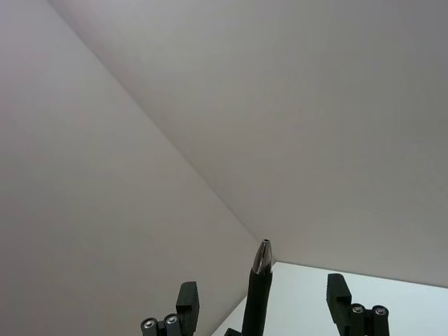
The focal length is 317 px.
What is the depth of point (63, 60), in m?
0.730
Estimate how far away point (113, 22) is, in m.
0.556
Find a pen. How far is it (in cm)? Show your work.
Pixel: (254, 309)
Edge pixels: (247, 294), (268, 298)
Apparent span = sqrt((268 - 247)**2 + (298 - 294)**2) = 21 px
Physical span ~ 1.1 cm
Distance from the camera = focal length * physical span / apparent span = 317 * 1.1 / 21 = 16.6 cm
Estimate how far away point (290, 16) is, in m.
0.295
